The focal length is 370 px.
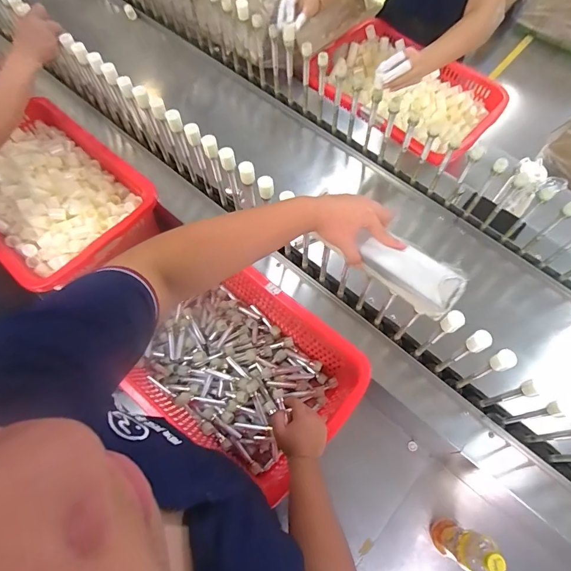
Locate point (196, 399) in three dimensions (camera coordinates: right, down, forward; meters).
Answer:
(-0.185, 0.241, 0.784)

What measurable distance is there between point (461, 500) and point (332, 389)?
1.192 feet

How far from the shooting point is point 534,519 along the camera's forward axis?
2.259 ft

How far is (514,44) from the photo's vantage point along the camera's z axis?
2.106 meters

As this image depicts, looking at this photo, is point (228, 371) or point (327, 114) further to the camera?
point (327, 114)

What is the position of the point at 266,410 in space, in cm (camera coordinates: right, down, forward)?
(-4.0, 27.3, 80.6)

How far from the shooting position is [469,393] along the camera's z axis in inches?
28.44

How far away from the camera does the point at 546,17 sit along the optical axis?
6.551ft

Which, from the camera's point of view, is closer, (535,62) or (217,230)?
(217,230)

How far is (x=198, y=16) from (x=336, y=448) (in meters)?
1.138

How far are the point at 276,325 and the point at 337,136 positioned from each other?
0.505m

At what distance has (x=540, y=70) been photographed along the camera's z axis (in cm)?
216.7

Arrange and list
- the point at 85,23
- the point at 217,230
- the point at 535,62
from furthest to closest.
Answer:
1. the point at 535,62
2. the point at 85,23
3. the point at 217,230

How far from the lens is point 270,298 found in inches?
32.10

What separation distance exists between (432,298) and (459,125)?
71.0 centimetres

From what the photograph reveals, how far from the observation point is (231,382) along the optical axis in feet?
2.659

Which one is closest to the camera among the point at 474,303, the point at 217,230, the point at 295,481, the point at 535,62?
the point at 217,230

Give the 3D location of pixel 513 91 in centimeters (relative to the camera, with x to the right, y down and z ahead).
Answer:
(141.4, -119.3, 229.2)

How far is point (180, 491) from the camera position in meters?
0.294

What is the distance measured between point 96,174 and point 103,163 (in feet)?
0.122

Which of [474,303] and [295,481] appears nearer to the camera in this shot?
[295,481]

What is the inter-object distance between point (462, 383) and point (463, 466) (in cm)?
21.2

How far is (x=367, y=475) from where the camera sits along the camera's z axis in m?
0.794
